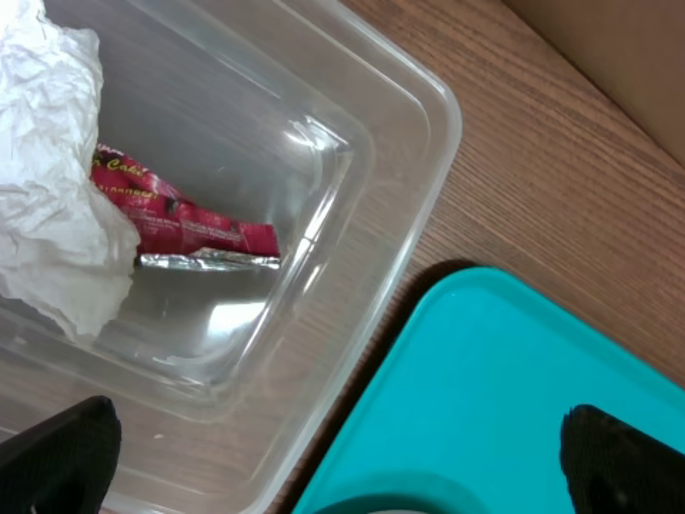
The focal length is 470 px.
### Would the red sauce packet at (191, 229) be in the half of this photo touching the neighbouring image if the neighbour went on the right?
no

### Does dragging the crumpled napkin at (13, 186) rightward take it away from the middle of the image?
no

